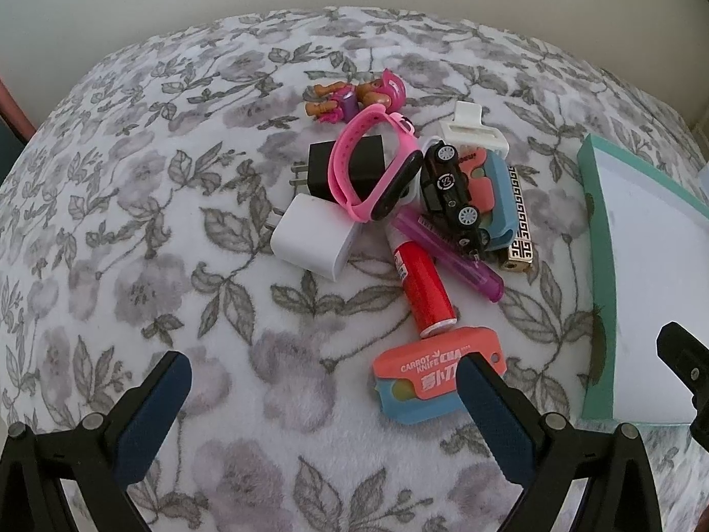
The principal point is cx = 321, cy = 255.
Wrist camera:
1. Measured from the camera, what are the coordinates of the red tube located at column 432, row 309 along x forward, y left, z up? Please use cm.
(15.5, -5.7, -2.3)
